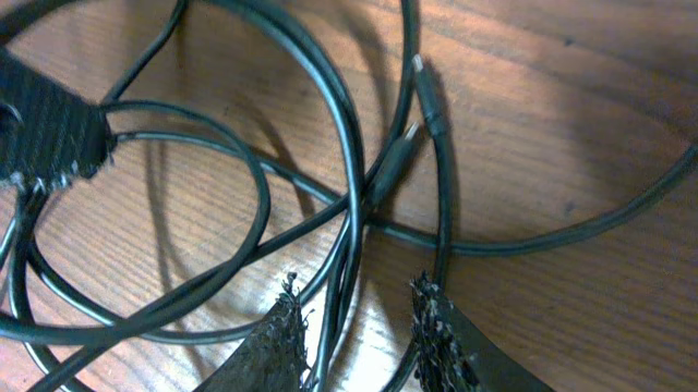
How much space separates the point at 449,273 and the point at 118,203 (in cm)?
15.3

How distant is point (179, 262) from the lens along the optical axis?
15.3cm

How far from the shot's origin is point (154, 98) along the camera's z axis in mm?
174

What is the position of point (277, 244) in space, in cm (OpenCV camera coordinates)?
(-2.7, 1.9, 13.8)

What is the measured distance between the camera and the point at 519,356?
0.375ft

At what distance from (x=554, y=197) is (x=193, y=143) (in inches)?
5.86

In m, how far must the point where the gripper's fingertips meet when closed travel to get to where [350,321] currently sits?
0.04

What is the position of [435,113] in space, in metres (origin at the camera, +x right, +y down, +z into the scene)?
(0.034, -0.031, 0.135)

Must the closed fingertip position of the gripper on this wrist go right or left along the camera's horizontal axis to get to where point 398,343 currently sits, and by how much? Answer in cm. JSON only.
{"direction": "right", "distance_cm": 1.9}

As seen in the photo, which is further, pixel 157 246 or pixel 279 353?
pixel 157 246

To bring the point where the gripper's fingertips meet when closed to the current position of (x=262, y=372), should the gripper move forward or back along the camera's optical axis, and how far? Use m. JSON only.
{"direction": "back", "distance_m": 0.027}

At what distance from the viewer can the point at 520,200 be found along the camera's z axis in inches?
4.85

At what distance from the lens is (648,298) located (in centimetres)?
10.9

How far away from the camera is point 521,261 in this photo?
0.12 m

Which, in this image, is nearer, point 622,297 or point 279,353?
point 279,353

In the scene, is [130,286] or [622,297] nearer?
[622,297]

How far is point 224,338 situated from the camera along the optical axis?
140mm

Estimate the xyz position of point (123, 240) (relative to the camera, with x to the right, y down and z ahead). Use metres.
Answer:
(-0.102, 0.021, 0.162)

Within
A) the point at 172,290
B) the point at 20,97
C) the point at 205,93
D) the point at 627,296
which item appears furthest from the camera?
the point at 205,93

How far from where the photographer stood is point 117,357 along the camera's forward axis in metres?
0.15

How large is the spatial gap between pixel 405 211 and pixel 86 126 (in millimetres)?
99

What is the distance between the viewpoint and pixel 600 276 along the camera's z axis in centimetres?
11.3

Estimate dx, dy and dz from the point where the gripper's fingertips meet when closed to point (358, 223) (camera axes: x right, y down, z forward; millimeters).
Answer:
(5, -24, 34)

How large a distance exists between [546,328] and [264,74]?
0.15 meters

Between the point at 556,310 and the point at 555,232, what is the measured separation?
2.6 cm

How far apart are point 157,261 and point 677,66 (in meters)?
0.21

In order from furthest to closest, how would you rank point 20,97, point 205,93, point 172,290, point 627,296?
point 205,93 > point 172,290 > point 627,296 > point 20,97
